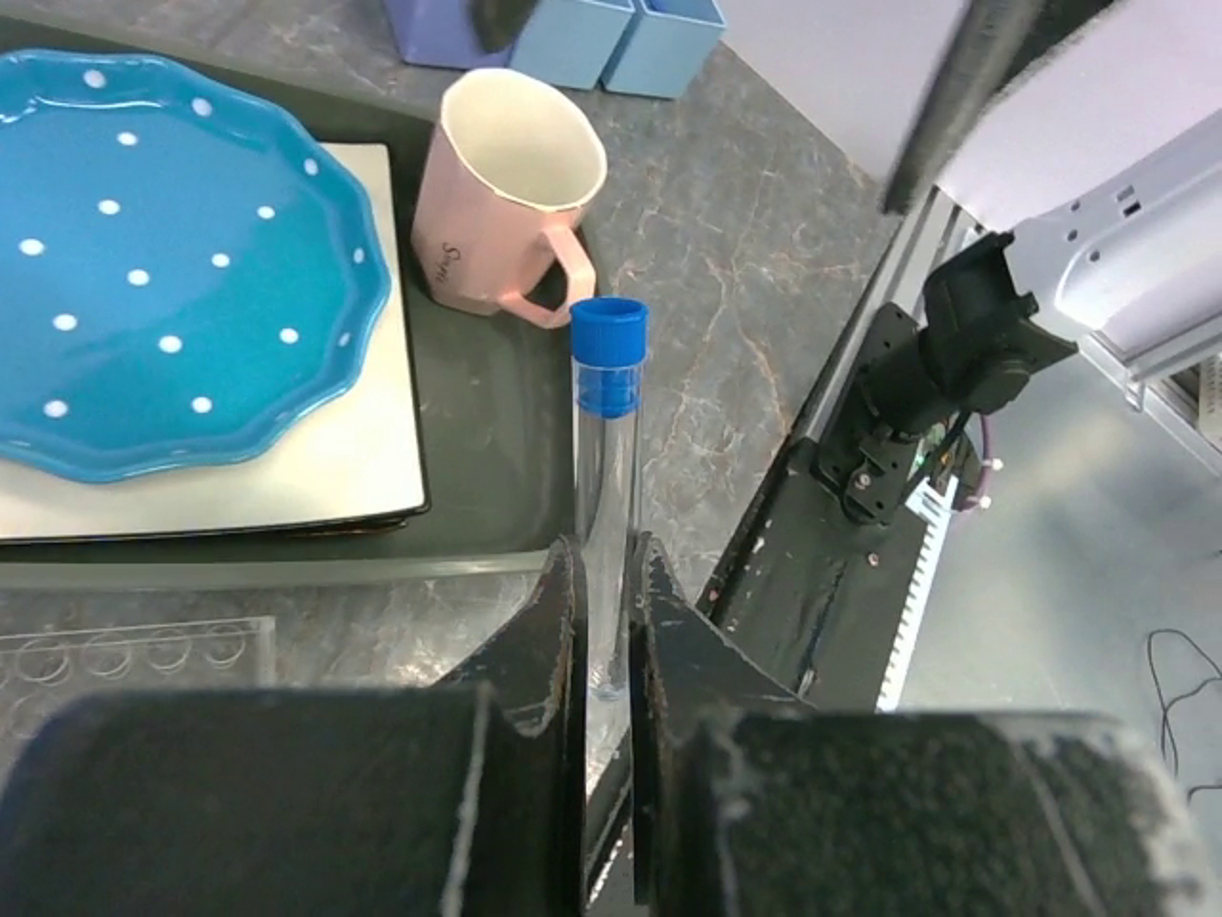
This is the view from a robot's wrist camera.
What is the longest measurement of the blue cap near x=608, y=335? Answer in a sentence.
It's 0.020 m long.

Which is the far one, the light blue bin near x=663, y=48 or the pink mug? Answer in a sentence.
That's the light blue bin.

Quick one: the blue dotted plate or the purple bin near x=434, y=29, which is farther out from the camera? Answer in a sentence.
The purple bin sits farther back.

